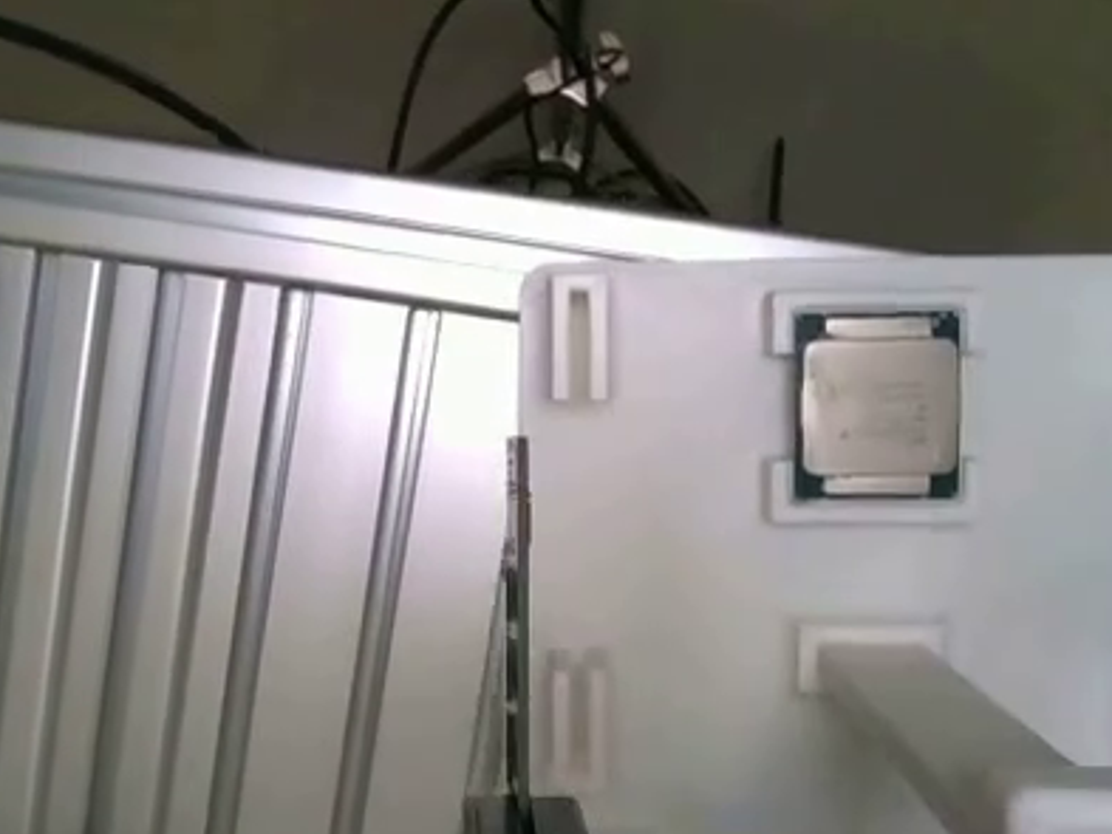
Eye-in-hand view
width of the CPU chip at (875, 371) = 4.3cm
